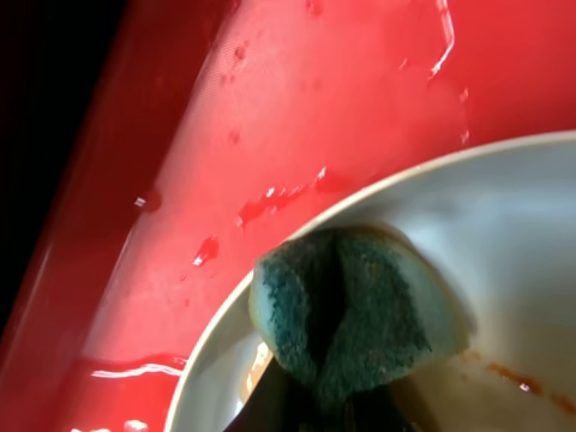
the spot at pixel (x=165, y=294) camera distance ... 0.113 m
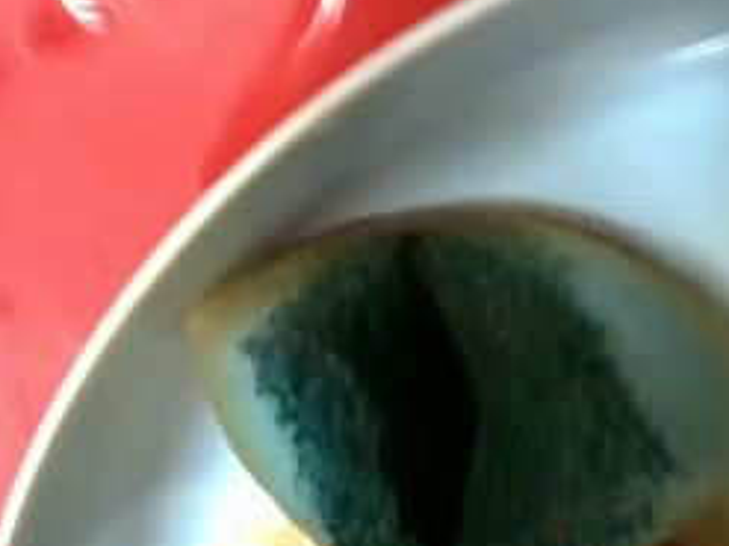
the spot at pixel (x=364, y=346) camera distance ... 0.080 m
